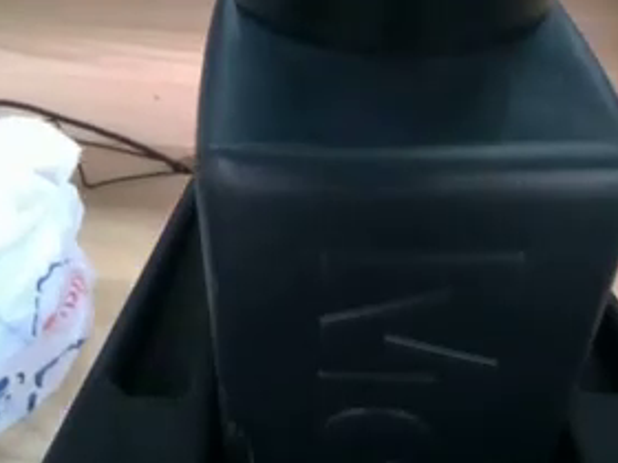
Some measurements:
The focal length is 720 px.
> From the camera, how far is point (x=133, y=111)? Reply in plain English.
Looks like 63.7 cm.
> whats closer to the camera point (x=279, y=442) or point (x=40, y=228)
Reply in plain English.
Point (x=279, y=442), by the look of it.
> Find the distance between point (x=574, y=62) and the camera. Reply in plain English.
About 6.4 cm.
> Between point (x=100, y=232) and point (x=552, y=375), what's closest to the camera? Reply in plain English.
point (x=552, y=375)
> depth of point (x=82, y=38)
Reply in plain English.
Point (x=82, y=38) sits about 61.3 cm away.
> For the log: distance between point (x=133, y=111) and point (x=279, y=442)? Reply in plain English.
roughly 59.8 cm
